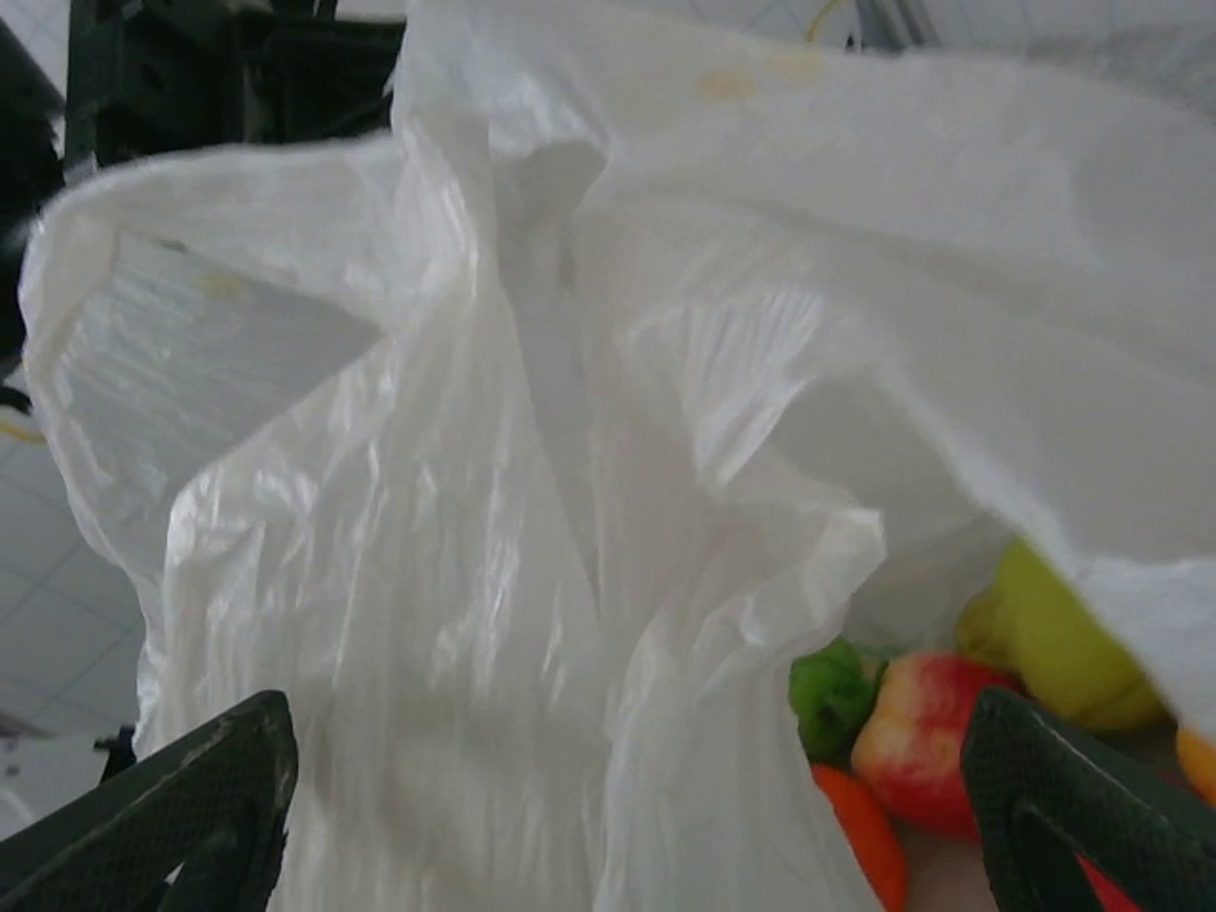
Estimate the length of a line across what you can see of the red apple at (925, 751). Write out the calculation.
Real span ≈ 5.7 cm
Endpoints: (909, 820), (949, 654)
Span in pixels = √((949 - 909)² + (820 - 654)²) = 171 px
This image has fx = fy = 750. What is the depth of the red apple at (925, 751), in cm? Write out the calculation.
Distance from the camera = focal length · real span / span in pixels = 750 · 5.7 / 171 = 25.0 cm
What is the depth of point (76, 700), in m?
0.669
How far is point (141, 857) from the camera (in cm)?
6.6
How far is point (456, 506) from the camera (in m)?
0.122
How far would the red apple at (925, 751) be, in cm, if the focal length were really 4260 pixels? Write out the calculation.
Distance from the camera = focal length · real span / span in pixels = 4260 · 5.7 / 171 = 142.0 cm
